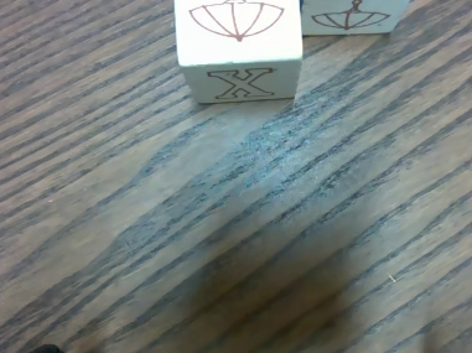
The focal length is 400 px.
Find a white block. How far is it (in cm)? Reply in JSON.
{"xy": [238, 35], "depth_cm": 9.4}
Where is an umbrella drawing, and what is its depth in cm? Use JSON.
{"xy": [346, 20], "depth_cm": 11.5}
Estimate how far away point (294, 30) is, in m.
0.09
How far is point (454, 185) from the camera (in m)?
0.12
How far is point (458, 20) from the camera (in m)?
0.13
